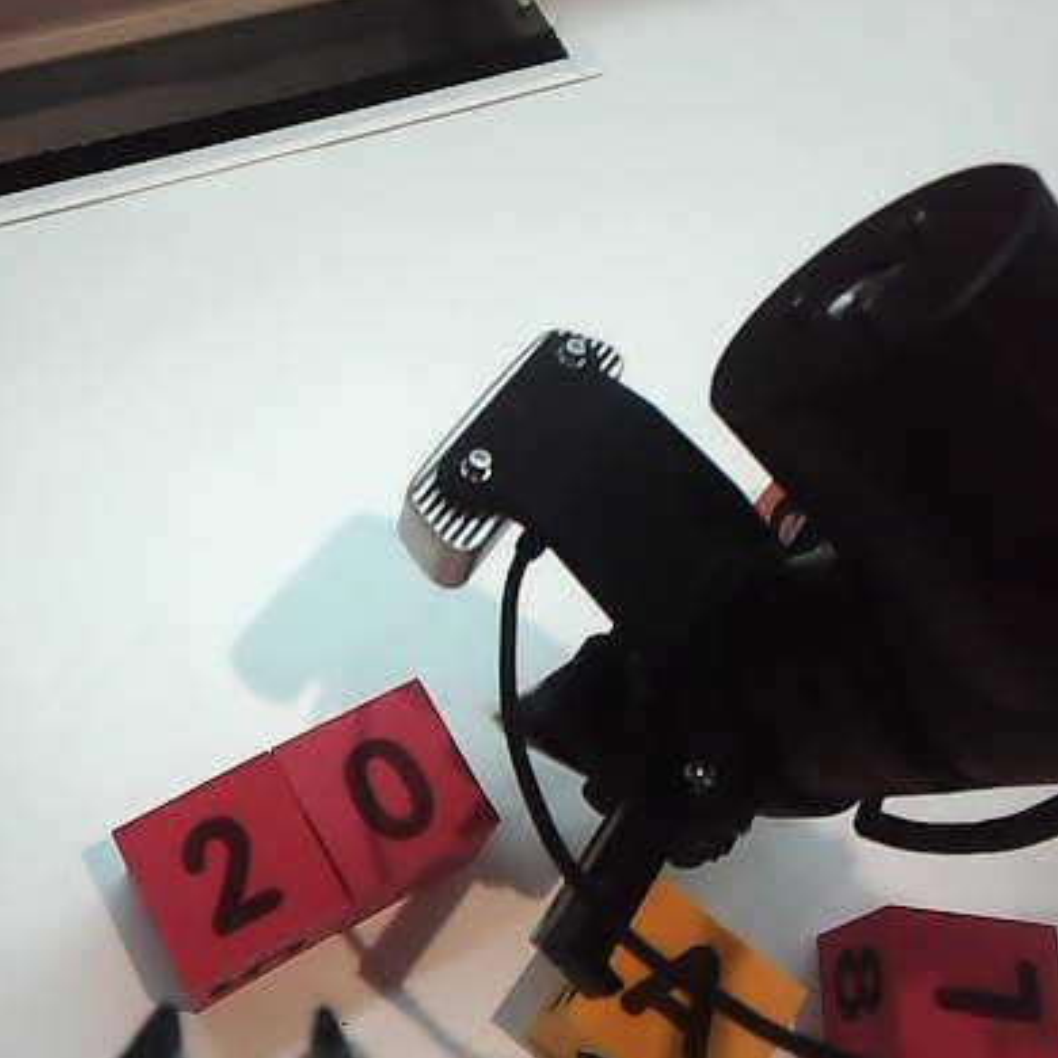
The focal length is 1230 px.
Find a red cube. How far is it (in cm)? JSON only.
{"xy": [229, 869], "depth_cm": 34.6}
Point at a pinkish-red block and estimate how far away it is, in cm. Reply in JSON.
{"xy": [942, 994], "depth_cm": 34.9}
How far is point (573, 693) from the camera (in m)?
0.307
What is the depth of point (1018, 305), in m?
0.181
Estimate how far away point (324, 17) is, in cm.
57.2
